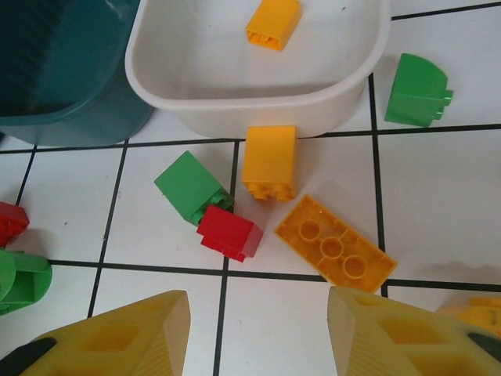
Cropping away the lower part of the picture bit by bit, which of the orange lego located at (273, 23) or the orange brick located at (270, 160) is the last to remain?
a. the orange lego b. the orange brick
a
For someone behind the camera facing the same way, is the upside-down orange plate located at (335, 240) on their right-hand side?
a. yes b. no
a
